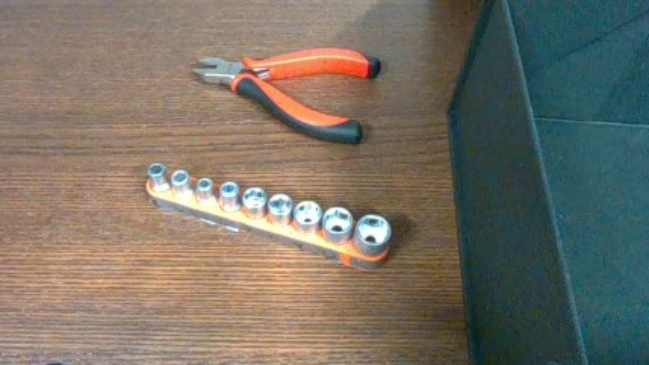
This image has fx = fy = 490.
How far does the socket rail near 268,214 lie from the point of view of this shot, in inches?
approx. 9.1 in
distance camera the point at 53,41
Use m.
approx. 0.323 m
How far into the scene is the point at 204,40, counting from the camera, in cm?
approx. 32.7 cm
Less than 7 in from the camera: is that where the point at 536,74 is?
no
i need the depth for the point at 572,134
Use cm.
approx. 28.2 cm
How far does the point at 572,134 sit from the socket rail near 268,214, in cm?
approx. 17.9 cm
